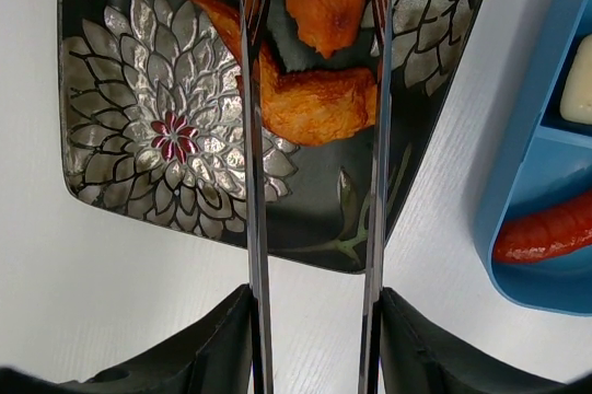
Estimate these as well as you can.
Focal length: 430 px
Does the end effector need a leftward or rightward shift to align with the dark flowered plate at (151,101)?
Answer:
Left, as far as I can tell.
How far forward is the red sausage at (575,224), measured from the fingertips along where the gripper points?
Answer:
Estimated 8.0 centimetres.
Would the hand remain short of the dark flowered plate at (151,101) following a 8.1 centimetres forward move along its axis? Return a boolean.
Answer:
true
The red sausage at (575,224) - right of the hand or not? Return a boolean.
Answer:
true
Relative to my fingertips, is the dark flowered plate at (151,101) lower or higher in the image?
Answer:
In the image, the dark flowered plate at (151,101) appears higher than the fingertips.
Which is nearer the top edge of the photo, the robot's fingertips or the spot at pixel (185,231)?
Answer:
The spot at pixel (185,231) is closer to the top edge than the robot's fingertips.
